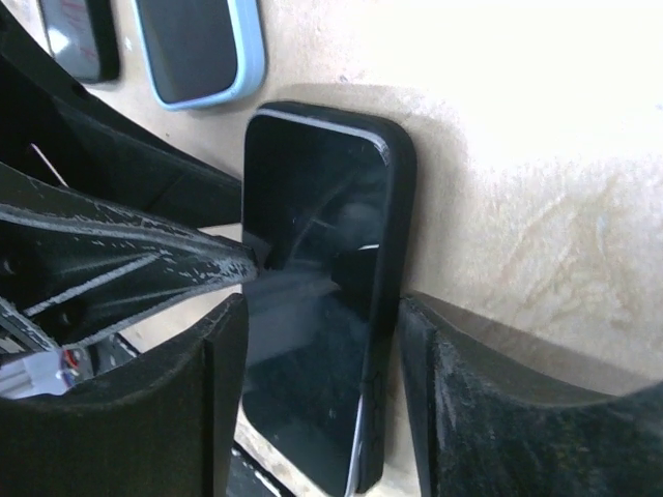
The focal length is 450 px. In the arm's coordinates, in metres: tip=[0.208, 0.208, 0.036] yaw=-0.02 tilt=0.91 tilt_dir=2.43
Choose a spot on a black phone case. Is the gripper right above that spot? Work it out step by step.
Black phone case: at (397, 150)
Where the gripper would land: (338, 294)
Gap right in the picture: about 0.017 m
Gap up in the picture: about 0.050 m
Picture right, in the arm's axes = (cos(yaw), sin(yaw)) = (cos(-0.02), sin(-0.02)) = (1.000, -0.020)
Picture up, in the arm's axes = (-sin(yaw), cos(yaw)) = (0.020, 1.000)
Move = gap right * picture right + gap up * picture up = 0.017 * (1.000, -0.020) + 0.050 * (0.020, 1.000) = (0.018, 0.050) m
Target = tip + move = (0.208, 0.208) + (0.018, 0.050) = (0.226, 0.258) m
Distance to move = sqrt(0.018^2 + 0.050^2) = 0.053 m
Lined up (within 0.02 m)? 0.053 >= 0.02, so no
